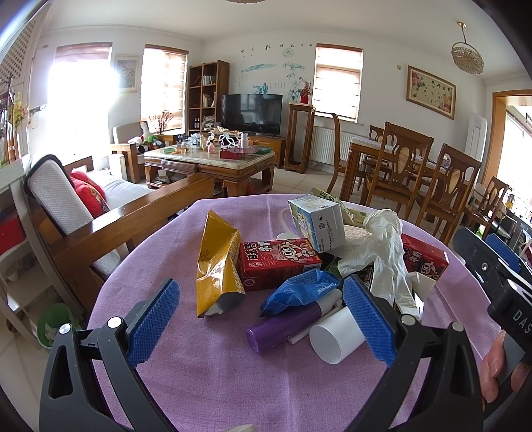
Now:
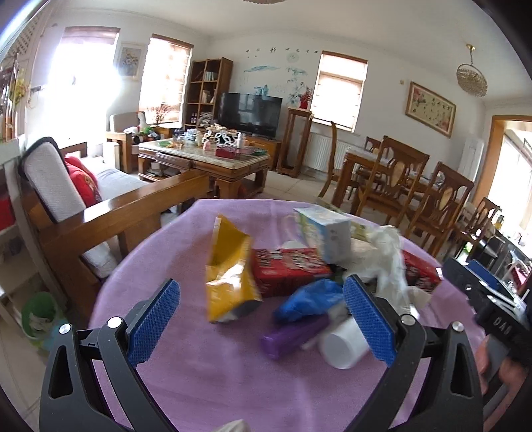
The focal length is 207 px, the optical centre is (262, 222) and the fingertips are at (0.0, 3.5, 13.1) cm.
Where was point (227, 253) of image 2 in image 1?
[216, 249]
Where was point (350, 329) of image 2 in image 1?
[341, 321]
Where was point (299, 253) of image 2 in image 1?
[290, 244]
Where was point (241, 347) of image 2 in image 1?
[228, 341]
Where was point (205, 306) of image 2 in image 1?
[195, 301]
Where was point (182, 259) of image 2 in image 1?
[176, 257]
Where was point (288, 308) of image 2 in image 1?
[271, 300]
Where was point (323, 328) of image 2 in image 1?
[314, 321]
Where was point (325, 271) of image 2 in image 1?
[315, 261]
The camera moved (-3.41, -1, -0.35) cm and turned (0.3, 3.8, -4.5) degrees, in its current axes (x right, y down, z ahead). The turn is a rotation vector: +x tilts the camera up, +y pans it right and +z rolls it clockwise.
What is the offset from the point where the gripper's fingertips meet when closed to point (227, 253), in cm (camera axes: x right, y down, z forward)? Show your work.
In image 1: (216, 249)
Lens distortion: small
Corrected for the turn = (216, 249) rotated by (-0.3, -3.8, 4.5) degrees = (199, 246)
Shift in x = 199 - 227 = -28 px
Pixels from centre = 199 - 262 = -63 px
Depth = (focal length × move right - pixels from centre × move ahead) / shift = (207 × (-3.41) - (-63) × (-0.35)) / (-28) = (-705.87 - 22.05) / (-28) = -727.92 / (-28) = 26.0 cm
Right of the camera = (x - centre x) × depth / focal length = (227 - 262) × 26.0 / 207 = -4.4 cm
Down from the camera = (y - centre y) × depth / focal length = (253 - 222) × 26.0 / 207 = 3.9 cm
Offset = (right, down, depth) - fingertips = (-4.4, 3.9, 26.0) - (0.0, 3.5, 13.1) = (-4.4, 0.4, 12.9) cm
Between the fingers? no
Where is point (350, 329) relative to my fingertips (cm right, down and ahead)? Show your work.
In image 1: (341, 321)
Lens distortion: too large to triangulate
Depth ≈ 17.1 cm
Right of the camera ≈ 8.7 cm
Down from the camera ≈ 10.6 cm
Offset = (right, down, depth) - fingertips = (8.7, 10.6, 17.1) - (0.0, 3.5, 13.1) = (8.7, 7.1, 4.0) cm
Between the fingers? no
